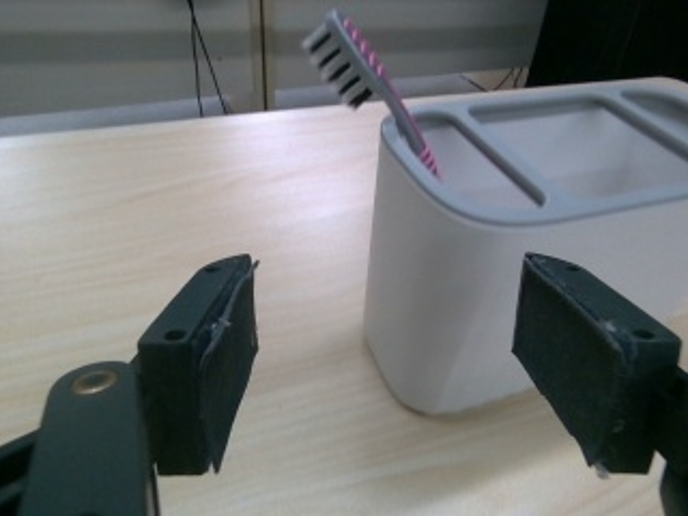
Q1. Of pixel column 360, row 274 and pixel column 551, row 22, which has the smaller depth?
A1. pixel column 360, row 274

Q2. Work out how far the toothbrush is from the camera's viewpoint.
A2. roughly 0.15 meters

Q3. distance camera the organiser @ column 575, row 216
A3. roughly 0.13 meters

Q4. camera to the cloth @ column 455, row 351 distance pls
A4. This photo doesn't show any cloth.

